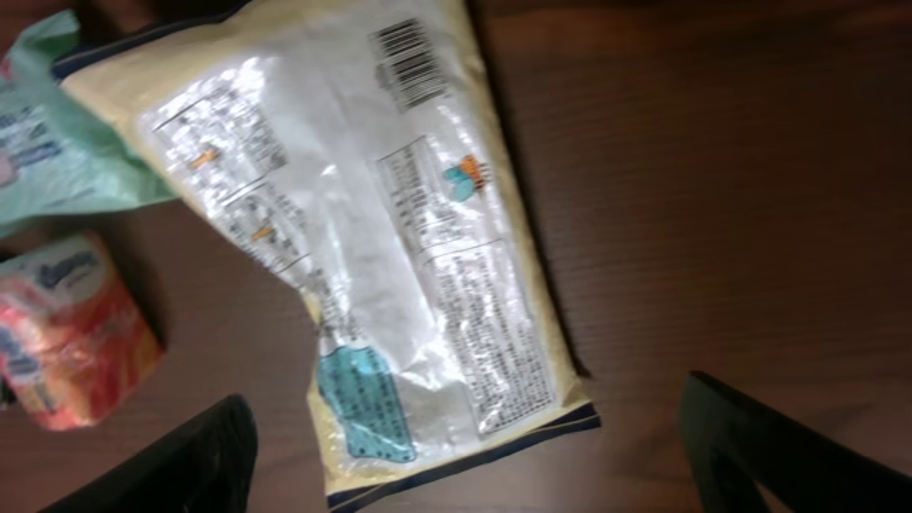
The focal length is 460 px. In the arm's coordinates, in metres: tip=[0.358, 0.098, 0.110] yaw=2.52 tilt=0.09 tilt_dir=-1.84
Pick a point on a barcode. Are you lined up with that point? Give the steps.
Barcode: pixel (409, 63)
Spot straight below the gripper: (460, 268)
Offset right in the picture ≈ -0.017 m
Offset up in the picture ≈ 0.072 m
Picture right, in the arm's axes = (cos(yaw), sin(yaw)) = (cos(2.52), sin(2.52)) = (-0.813, 0.582)
Picture up, in the arm's axes = (-sin(yaw), cos(yaw)) = (-0.582, -0.813)
Move = offset right × picture right + offset up × picture up = -0.017 × (-0.813, 0.582) + 0.072 × (-0.582, -0.813) = (-0.028, -0.068) m
Goal = tip + move = (0.358, 0.098) + (-0.028, -0.068) = (0.330, 0.030) m
Length of the move = √((-0.028)² + (-0.068)²) = 0.074 m
Lined up (within 0.02 m)? 0.074 ≥ 0.02, so no
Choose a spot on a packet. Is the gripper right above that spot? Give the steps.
Packet: pixel (80, 351)
Spot straight below the gripper: (460, 268)
Offset right in the picture ≈ -0.153 m
Offset up in the picture ≈ -0.035 m
Picture right, in the arm's axes = (cos(yaw), sin(yaw)) = (cos(2.52), sin(2.52)) = (-0.813, 0.582)
Picture up, in the arm's axes = (-sin(yaw), cos(yaw)) = (-0.582, -0.813)
Move = offset right × picture right + offset up × picture up = -0.153 × (-0.813, 0.582) + (-0.035) × (-0.582, -0.813) = (0.145, -0.061) m
Goal = tip + move = (0.358, 0.098) + (0.145, -0.061) = (0.503, 0.037) m
Length of the move = √(0.145² + (-0.061)²) = 0.157 m
Lined up (within 0.02 m)? 0.157 ≥ 0.02, so no
